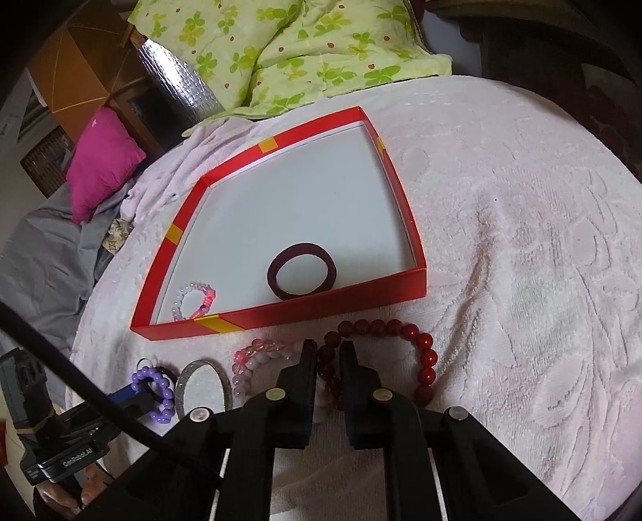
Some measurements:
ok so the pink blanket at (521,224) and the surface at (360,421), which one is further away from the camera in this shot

The pink blanket at (521,224)

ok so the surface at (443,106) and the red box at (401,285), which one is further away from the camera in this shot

The surface at (443,106)

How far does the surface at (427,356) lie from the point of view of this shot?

11.5 cm

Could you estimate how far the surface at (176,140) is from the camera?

79.0 cm

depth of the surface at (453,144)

20.8 cm

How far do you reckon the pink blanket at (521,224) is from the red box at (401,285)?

11.6 cm

